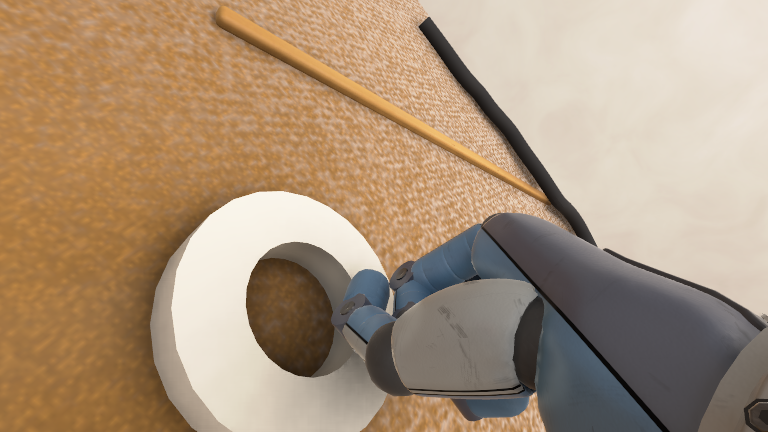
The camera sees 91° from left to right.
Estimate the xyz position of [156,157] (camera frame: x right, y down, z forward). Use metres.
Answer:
(-0.081, -0.021, 0.135)

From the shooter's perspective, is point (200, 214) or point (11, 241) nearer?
point (11, 241)

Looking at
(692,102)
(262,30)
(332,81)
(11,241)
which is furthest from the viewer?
(692,102)

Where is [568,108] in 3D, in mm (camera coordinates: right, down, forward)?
(1054, -614, 2173)

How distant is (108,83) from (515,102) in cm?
238.0

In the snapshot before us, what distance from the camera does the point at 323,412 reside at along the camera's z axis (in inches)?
4.72

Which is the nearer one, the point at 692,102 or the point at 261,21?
the point at 261,21

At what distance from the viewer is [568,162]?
7.642ft

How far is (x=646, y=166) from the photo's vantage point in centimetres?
218.7

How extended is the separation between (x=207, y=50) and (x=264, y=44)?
3.3 centimetres

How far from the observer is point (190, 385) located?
98mm

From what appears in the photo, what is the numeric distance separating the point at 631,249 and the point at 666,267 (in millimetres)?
243

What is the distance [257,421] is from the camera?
0.105 meters

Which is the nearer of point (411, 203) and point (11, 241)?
point (11, 241)

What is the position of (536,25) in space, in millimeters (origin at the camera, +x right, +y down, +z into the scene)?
(809, -1011, 2018)

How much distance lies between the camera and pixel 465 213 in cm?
29.0

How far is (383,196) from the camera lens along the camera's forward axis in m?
0.223

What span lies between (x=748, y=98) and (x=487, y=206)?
236.5cm

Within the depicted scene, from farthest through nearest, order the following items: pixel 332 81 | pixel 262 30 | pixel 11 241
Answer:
pixel 332 81, pixel 262 30, pixel 11 241

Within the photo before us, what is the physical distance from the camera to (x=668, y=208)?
7.430 feet

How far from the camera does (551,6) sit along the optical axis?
1.952 m

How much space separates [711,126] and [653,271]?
2.564 m

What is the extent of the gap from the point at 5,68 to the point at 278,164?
0.300 ft
